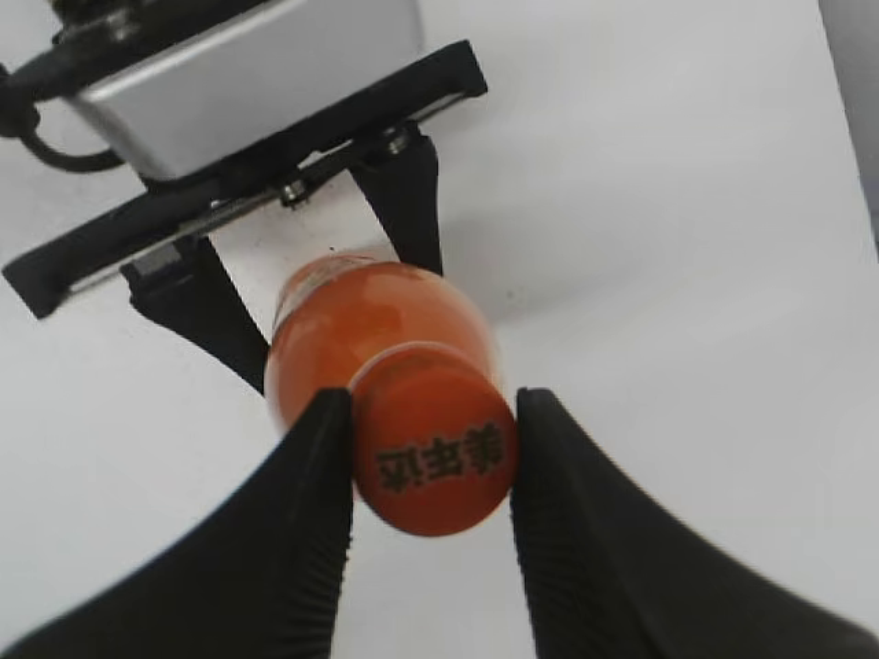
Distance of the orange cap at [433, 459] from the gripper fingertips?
It measures 0.8 centimeters.
